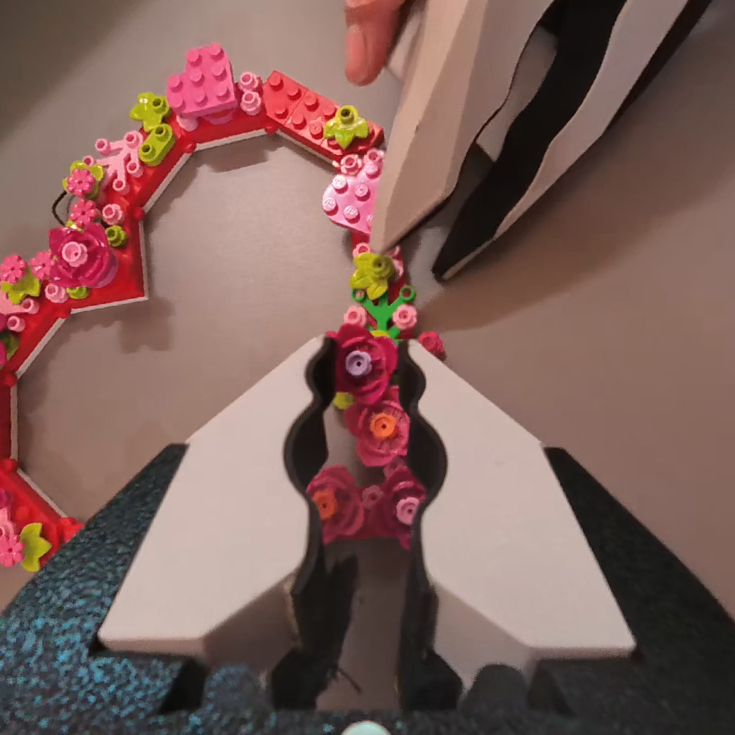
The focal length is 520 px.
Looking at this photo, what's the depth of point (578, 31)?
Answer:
The estimated depth of point (578, 31) from the camera is 151 millimeters.
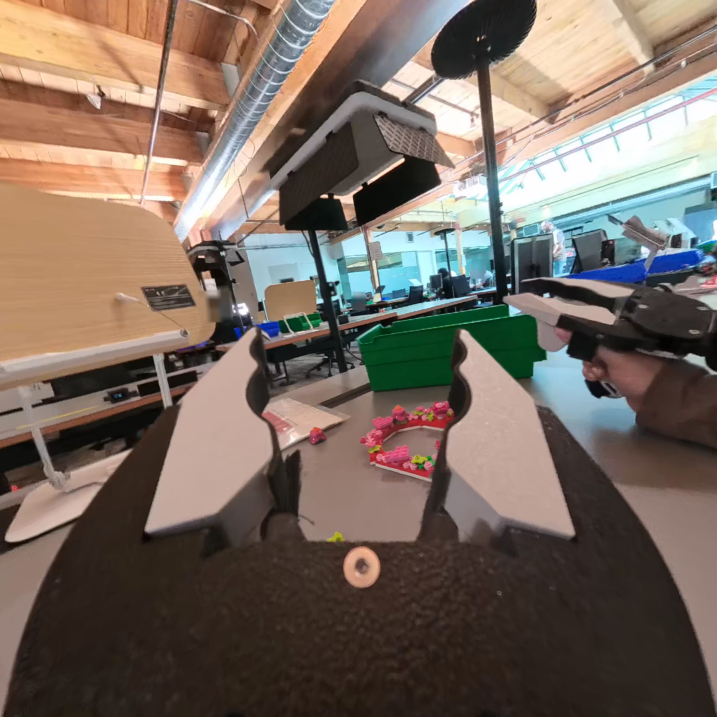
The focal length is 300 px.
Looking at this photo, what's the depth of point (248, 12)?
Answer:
The estimated depth of point (248, 12) from the camera is 2535 millimeters.
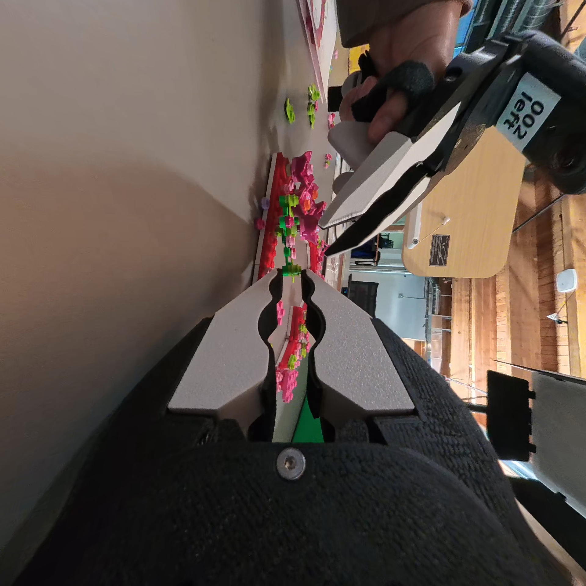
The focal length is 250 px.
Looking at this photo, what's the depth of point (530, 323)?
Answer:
The estimated depth of point (530, 323) from the camera is 3771 millimeters.
